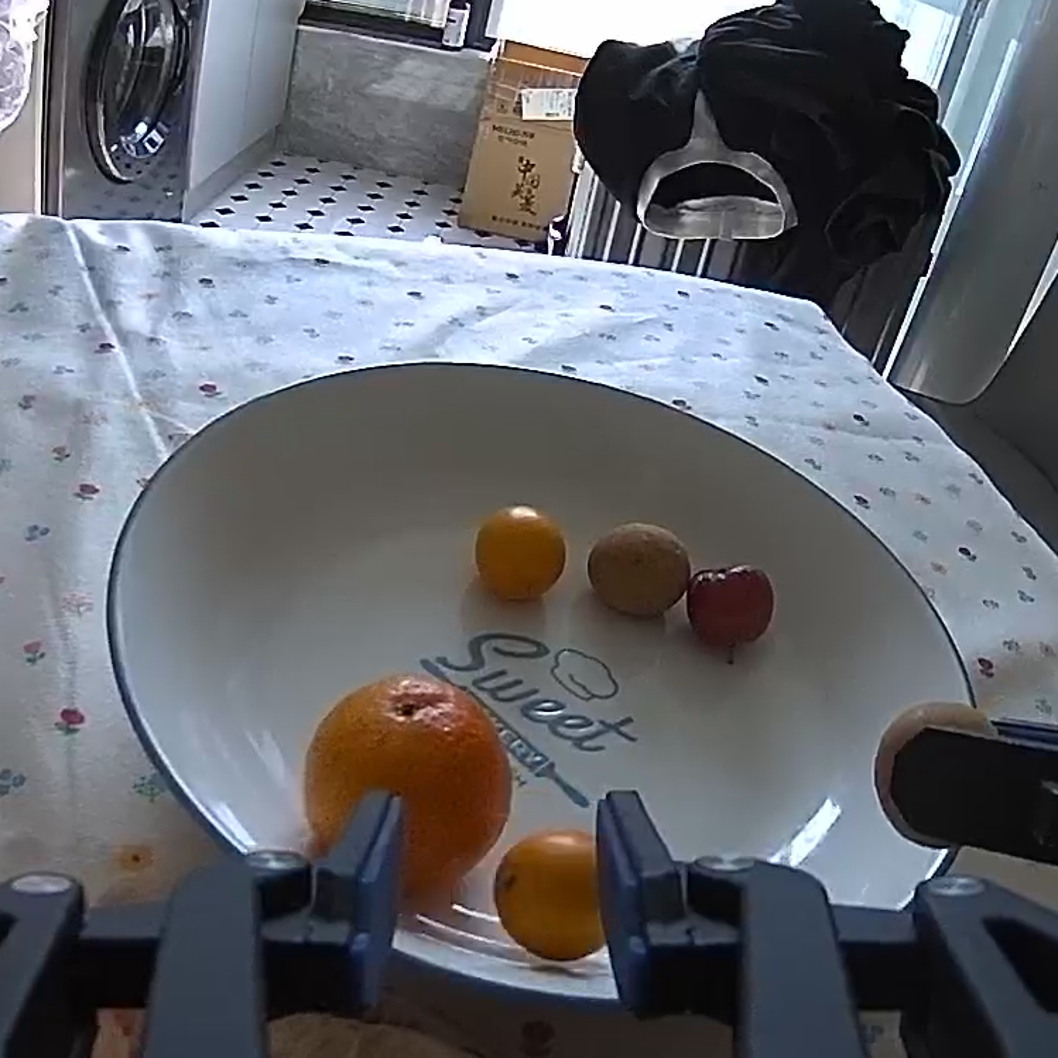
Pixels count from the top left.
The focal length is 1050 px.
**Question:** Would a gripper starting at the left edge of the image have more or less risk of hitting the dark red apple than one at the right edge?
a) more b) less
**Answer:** b

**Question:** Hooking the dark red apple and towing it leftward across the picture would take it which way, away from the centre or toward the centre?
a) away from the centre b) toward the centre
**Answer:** b

